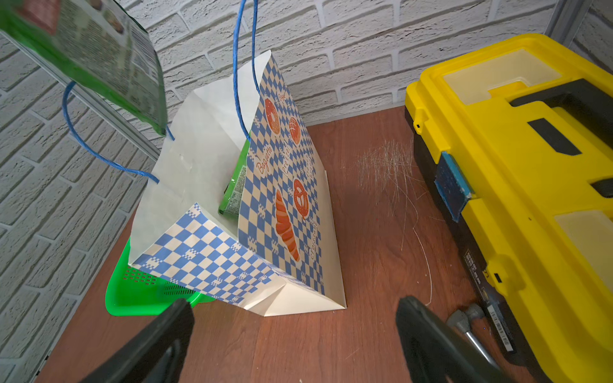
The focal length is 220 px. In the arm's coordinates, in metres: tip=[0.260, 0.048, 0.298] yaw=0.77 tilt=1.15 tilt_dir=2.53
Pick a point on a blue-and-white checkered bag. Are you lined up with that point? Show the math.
Blue-and-white checkered bag: pixel (281, 199)
Spot straight below the gripper: (373, 348)
Gap right in the picture ≈ -0.051 m
Gap up in the picture ≈ 0.116 m
Picture right, in the arm's axes = (cos(yaw), sin(yaw)) = (cos(0.77), sin(0.77)) = (0.718, 0.696)
Picture up, in the arm's axes = (-sin(yaw), cos(yaw)) = (-0.696, 0.718)
Move = gap right × picture right + gap up × picture up = -0.051 × (0.718, 0.696) + 0.116 × (-0.696, 0.718) = (-0.117, 0.048) m
New position = tip + move = (0.260, 0.048) + (-0.117, 0.048) = (0.143, 0.096) m
Length of the move = √((-0.117)² + 0.048²) = 0.126 m
Lined up (within 0.02 m)? 0.126 ≥ 0.02, so no
